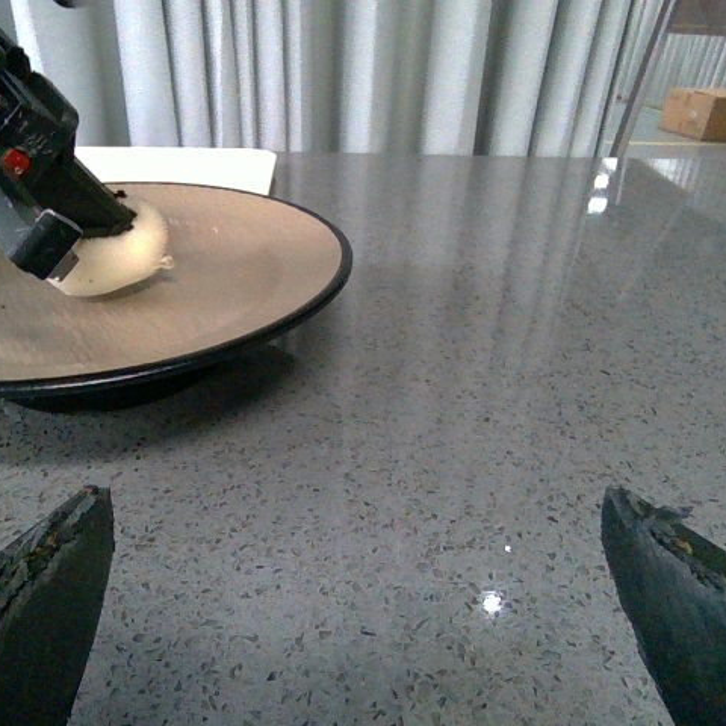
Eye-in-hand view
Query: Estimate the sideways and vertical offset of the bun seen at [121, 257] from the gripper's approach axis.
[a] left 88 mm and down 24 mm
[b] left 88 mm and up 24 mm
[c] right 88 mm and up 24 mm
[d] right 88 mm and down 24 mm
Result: a
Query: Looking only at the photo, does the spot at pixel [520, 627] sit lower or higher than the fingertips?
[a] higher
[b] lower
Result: b
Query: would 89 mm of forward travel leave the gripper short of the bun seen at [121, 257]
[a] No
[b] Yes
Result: b
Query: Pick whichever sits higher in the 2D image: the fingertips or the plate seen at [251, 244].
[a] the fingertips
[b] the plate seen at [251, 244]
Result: b
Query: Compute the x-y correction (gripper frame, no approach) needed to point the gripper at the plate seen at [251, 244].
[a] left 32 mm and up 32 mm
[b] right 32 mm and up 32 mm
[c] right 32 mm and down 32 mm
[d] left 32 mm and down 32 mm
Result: d
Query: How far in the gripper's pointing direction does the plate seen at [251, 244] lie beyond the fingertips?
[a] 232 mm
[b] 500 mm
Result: a
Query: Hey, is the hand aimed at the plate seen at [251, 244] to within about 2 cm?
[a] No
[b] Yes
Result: a
